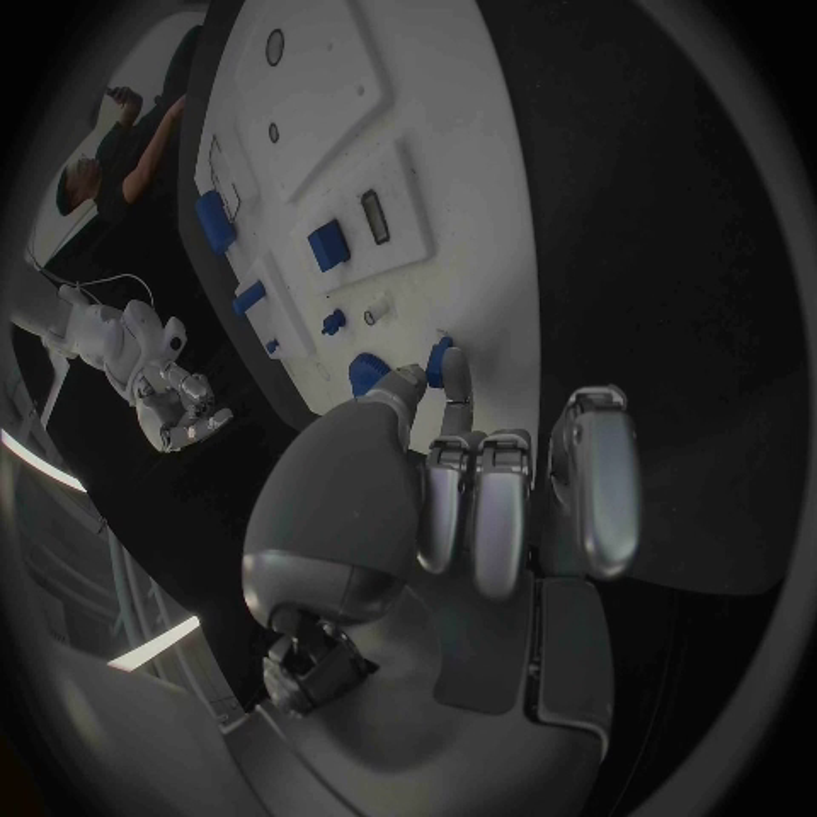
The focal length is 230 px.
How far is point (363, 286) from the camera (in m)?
0.150
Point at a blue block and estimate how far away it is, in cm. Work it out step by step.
Pixel: (327, 242)
Endpoints: (321, 227), (336, 263)
Apparent span = √((336 − 321)² + (263 − 227)²) = 39 px
Real span ≈ 2.0 cm
Depth = focal length × real span ÷ apparent span = 230 × 2.0 ÷ 39 = 11.8 cm
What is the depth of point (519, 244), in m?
0.082
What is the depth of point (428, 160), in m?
0.079
